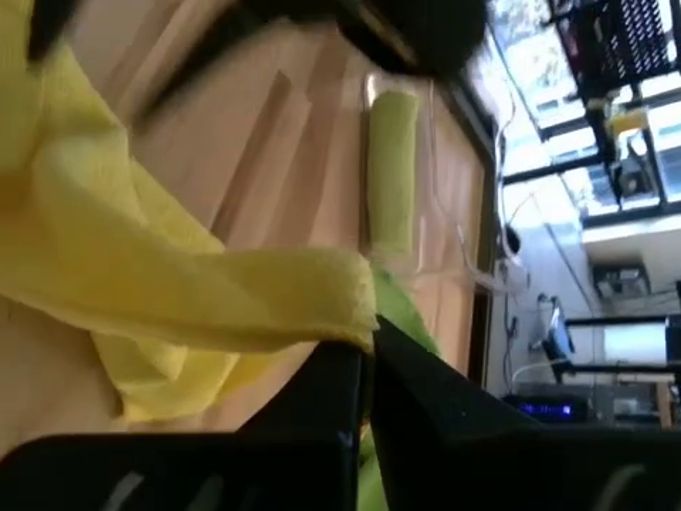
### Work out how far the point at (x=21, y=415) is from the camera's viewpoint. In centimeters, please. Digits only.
20

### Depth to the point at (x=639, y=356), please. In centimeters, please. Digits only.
402

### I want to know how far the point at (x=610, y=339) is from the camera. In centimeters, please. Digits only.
437

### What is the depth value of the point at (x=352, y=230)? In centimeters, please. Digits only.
43

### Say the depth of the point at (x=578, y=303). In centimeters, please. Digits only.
486

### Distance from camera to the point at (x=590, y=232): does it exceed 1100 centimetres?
no

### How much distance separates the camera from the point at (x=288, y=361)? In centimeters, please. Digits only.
34

